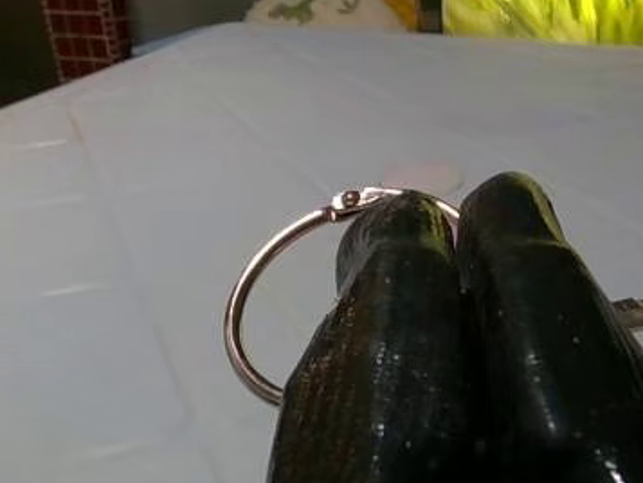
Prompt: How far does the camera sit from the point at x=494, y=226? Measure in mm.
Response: 81

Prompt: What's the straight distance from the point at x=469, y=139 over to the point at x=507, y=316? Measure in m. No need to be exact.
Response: 0.40

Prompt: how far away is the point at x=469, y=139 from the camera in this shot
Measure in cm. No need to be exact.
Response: 45

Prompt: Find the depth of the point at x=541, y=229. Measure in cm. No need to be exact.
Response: 8

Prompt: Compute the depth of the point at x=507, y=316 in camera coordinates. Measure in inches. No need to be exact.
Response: 3

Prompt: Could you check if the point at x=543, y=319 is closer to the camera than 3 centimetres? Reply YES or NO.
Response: NO.

